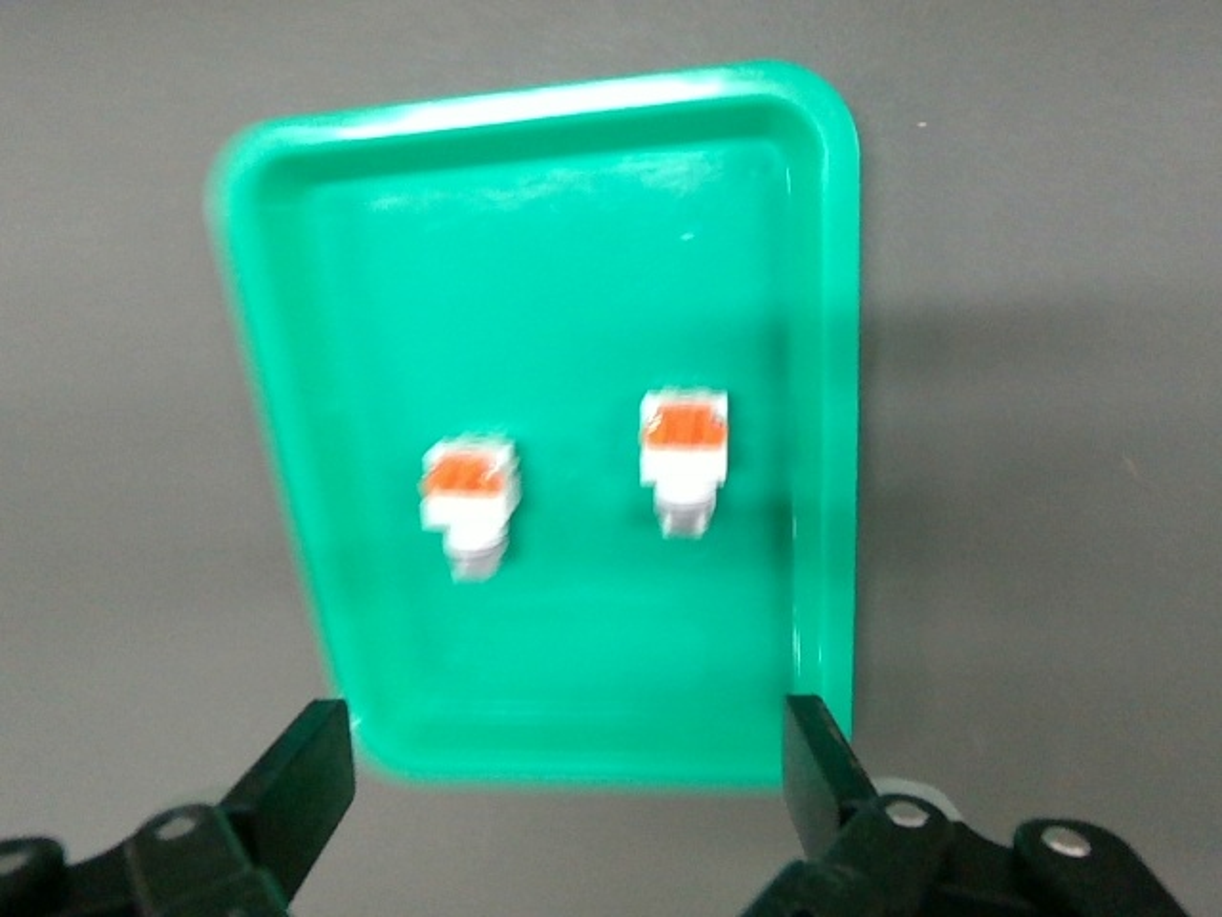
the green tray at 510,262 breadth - 265 mm
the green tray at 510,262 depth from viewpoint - 334 mm
